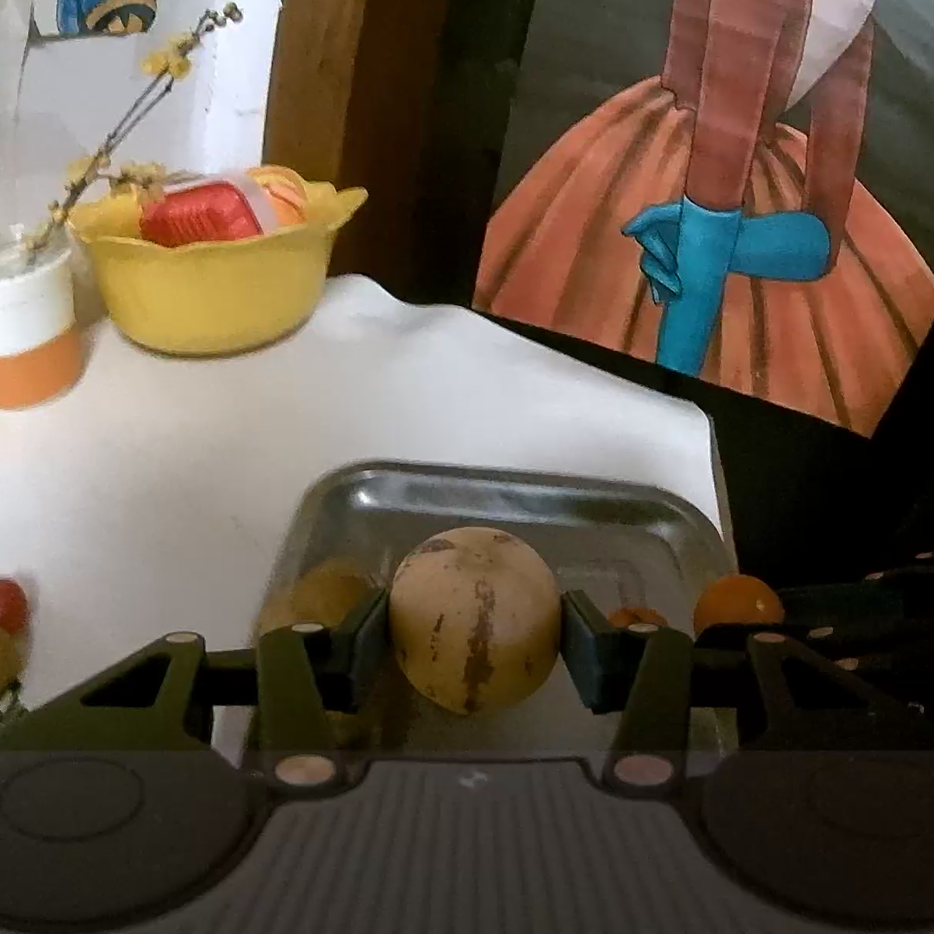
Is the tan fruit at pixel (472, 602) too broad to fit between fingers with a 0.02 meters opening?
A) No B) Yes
B
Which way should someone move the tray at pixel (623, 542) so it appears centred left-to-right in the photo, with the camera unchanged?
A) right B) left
B
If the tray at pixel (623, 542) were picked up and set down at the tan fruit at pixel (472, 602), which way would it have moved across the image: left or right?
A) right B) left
B
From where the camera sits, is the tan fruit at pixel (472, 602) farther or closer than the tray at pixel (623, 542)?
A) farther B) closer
B
